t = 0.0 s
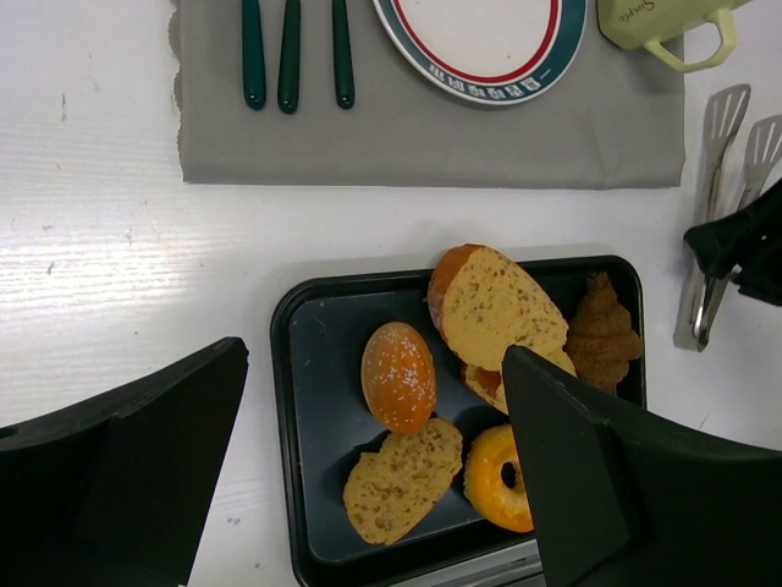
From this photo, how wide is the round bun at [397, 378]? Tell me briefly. Best guess: 5.5 cm.
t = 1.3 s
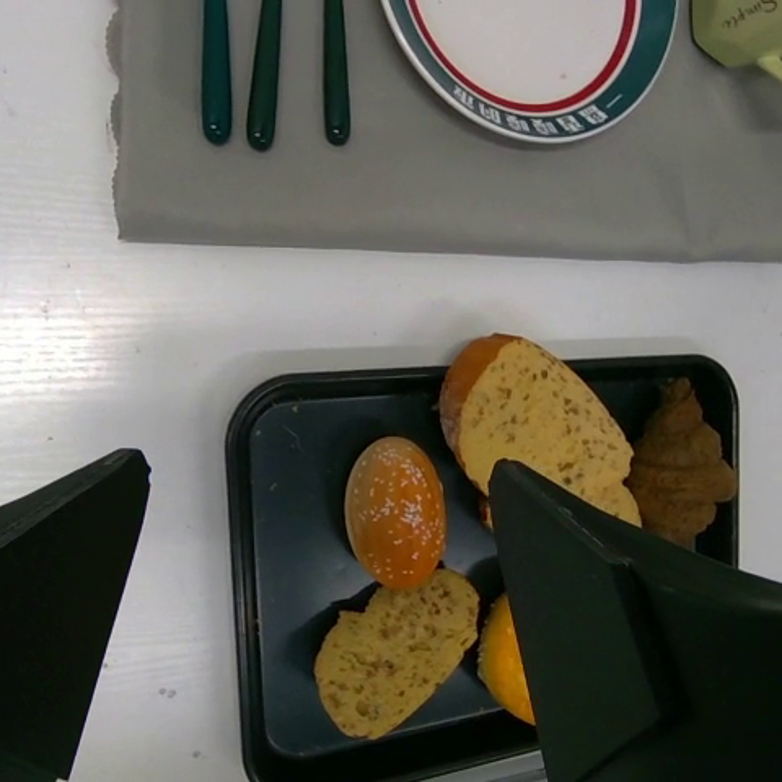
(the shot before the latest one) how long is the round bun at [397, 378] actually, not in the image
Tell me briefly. around 8.4 cm
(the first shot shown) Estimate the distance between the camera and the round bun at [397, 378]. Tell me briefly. That's 34.1 cm.
